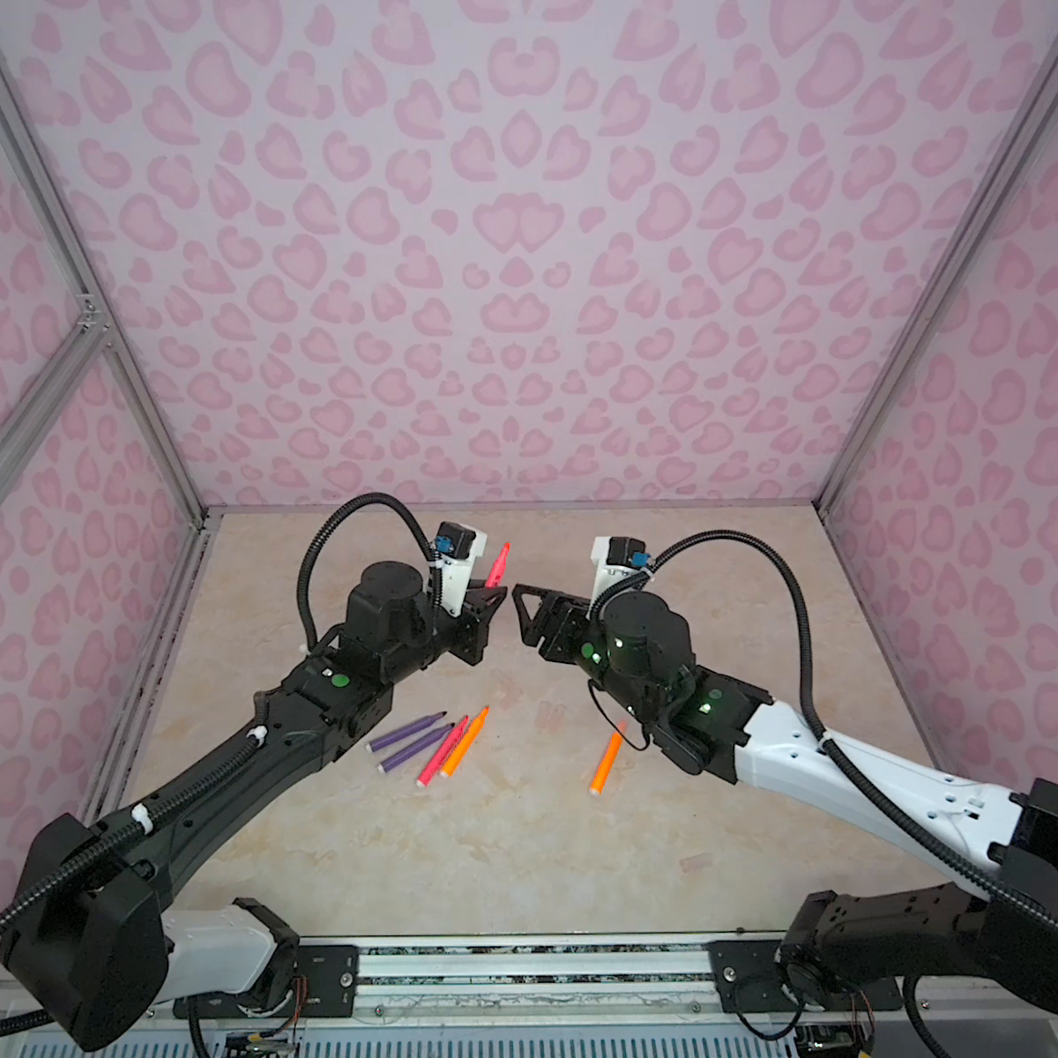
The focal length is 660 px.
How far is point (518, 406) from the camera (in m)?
1.107
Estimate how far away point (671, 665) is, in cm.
56.4
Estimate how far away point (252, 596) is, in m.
1.119
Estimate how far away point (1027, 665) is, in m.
0.842
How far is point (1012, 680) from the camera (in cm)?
86.1
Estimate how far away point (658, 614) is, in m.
0.572
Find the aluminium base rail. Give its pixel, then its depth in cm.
(628, 964), 76.8 cm
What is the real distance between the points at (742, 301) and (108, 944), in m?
1.040
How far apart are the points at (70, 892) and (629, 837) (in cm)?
63.5
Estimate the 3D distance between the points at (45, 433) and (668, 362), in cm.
87.9
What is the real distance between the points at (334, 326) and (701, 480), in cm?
70.5
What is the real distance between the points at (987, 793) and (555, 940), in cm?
50.8
